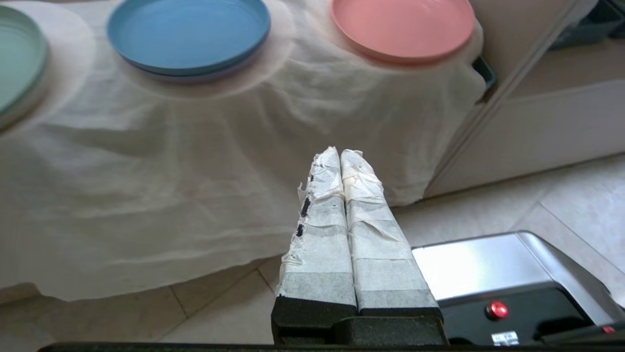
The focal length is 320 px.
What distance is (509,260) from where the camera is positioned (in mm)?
550

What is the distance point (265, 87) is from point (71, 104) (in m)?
0.219

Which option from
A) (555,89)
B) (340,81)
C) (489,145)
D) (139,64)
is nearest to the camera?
(139,64)

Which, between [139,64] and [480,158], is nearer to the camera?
[139,64]

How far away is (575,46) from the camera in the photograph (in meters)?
0.561

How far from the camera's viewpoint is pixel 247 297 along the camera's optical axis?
0.725 metres

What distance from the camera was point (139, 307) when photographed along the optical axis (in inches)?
27.29

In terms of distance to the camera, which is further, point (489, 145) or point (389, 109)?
point (489, 145)

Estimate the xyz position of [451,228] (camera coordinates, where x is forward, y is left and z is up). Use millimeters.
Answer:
(815, -355, -124)

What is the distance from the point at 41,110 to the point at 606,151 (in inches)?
49.16

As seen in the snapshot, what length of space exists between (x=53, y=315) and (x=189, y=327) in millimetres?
286

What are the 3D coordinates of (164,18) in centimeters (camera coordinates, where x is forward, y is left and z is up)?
(41.0, 19.4, 21.0)

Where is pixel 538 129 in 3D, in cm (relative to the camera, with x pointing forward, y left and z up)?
(62.9, -45.1, 10.0)

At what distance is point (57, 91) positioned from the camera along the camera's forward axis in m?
0.359

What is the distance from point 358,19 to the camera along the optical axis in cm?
45.2

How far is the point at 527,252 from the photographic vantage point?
0.559 meters

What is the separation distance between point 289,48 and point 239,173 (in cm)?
17.5

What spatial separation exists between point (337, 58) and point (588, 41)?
0.492 meters

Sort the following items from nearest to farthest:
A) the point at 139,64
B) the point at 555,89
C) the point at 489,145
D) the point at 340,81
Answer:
the point at 139,64 < the point at 340,81 < the point at 555,89 < the point at 489,145

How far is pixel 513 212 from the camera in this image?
84.1 centimetres

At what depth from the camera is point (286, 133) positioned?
1.371ft

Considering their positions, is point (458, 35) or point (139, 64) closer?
point (139, 64)

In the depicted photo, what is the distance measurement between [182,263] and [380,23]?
0.446 meters
